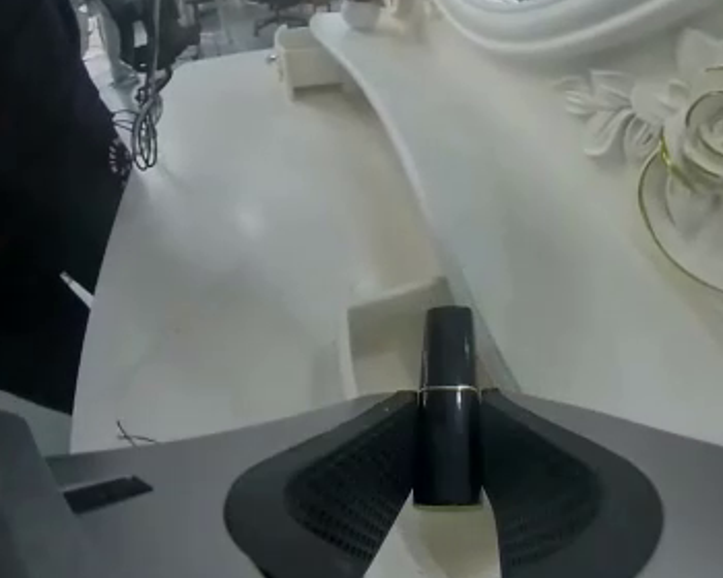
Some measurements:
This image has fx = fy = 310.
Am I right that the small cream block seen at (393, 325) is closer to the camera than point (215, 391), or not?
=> yes
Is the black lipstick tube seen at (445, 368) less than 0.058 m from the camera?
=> no
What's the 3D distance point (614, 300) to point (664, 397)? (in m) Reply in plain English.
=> Point (614, 300) and point (664, 397) are 0.063 m apart.
